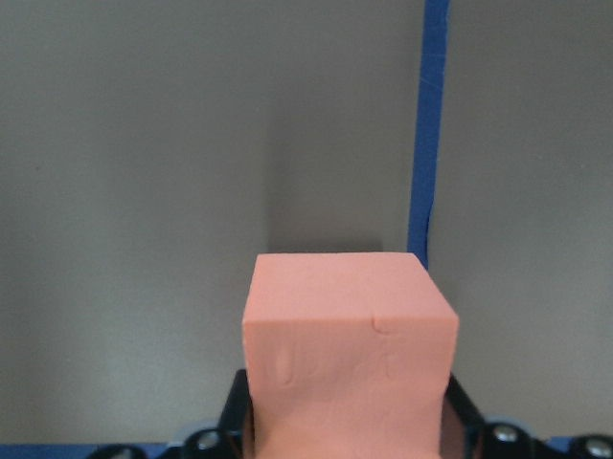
In the gripper's own coordinates, how far up or down is the orange block seen at <350, 334> from its approach axis?
=> up 0.034 m
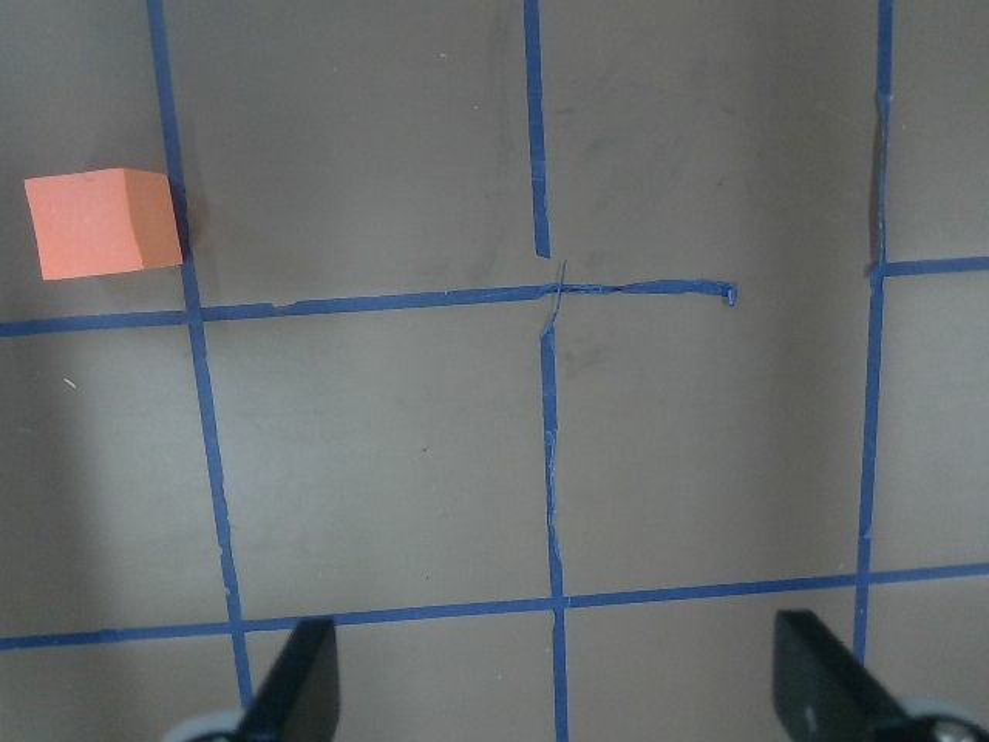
In the gripper's own coordinates, how far up or down is the orange block seen at <104, 223> from its approach axis?
=> up 0.118 m
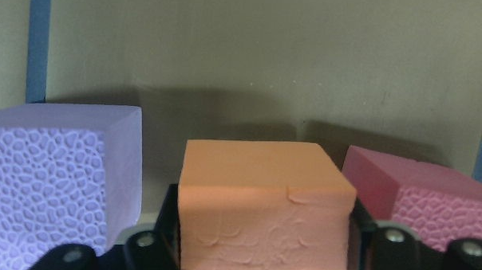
In the gripper's own coordinates, how far up or down is the purple block seen at <57, 166> from its approach axis?
=> up 0.022 m
